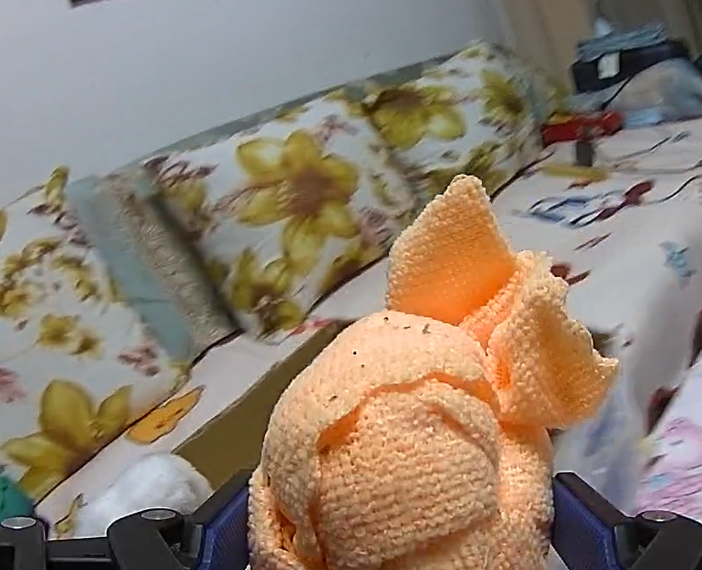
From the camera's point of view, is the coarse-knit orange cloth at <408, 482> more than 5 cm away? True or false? True.
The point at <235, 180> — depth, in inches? Estimated at 35.6 in.
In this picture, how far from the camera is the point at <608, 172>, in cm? I'd estimate 119.9 cm.
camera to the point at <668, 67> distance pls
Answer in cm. The camera is 140.5 cm from the point at <668, 67>.
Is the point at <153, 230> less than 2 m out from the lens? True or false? True.
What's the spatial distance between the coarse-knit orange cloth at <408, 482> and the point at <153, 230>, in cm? Straight line: 91.4 cm.
